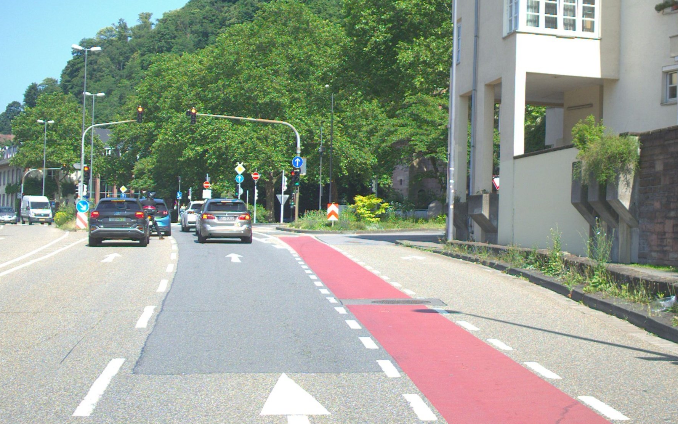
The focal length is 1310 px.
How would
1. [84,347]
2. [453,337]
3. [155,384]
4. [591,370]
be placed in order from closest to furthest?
1. [155,384]
2. [591,370]
3. [84,347]
4. [453,337]

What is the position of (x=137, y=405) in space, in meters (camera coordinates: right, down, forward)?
(-1.46, 1.38, 9.41)

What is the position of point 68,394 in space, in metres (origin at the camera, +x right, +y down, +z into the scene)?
(-2.04, 1.37, 9.86)

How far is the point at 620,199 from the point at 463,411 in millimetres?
21373

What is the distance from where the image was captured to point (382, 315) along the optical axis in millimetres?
16645

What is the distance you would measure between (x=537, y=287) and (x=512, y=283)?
98cm

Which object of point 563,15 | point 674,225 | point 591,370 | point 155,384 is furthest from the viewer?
point 563,15

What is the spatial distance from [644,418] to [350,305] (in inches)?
385

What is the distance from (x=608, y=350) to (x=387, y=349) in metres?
2.24

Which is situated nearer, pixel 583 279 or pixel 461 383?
pixel 461 383

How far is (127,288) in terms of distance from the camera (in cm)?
2170

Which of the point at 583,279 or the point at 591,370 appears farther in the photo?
the point at 583,279

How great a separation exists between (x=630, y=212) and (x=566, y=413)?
21261 mm

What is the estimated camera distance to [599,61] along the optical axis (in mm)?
40308

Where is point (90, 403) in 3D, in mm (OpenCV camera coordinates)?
(-1780, 1361, 9332)

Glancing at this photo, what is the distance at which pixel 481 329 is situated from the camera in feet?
49.5

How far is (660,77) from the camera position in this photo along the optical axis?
39.3 m

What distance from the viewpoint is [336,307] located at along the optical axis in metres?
18.1

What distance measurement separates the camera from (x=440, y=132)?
63934 mm

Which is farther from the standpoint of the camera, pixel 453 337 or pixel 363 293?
pixel 363 293

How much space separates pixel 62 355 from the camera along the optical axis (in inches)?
483

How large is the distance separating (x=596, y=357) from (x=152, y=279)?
12989 mm

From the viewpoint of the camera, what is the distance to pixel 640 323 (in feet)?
52.7
